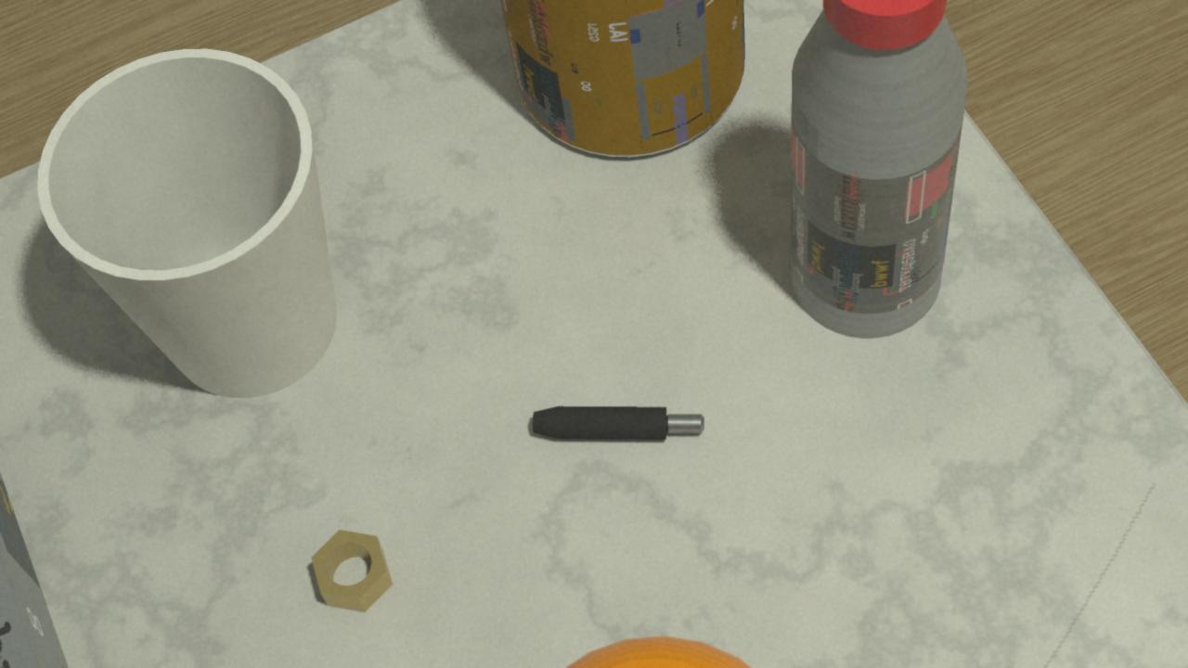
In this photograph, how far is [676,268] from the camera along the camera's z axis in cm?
59.9

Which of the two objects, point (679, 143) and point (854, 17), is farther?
point (679, 143)

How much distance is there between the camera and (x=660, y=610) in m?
0.55

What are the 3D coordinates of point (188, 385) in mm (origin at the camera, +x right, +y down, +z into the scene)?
(-122, 16, 593)

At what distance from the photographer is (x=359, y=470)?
22.62 inches

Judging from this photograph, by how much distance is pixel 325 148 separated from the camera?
0.63 m

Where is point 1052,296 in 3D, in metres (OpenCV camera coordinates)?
(0.136, -0.011, 0.583)

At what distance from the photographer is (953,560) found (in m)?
0.55

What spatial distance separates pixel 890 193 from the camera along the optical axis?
513mm

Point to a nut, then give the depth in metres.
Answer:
(342, 552), 0.556 metres

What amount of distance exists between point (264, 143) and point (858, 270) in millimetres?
173

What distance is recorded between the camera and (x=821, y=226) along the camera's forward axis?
538mm

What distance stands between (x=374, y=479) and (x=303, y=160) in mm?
103

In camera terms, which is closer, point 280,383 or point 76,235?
point 76,235

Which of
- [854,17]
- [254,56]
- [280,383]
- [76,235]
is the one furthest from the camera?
[254,56]

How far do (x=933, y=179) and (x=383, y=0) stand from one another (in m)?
0.97

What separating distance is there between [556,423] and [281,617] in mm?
95

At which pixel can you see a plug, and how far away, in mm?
(613, 422), 565 mm

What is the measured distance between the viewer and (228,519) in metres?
0.57
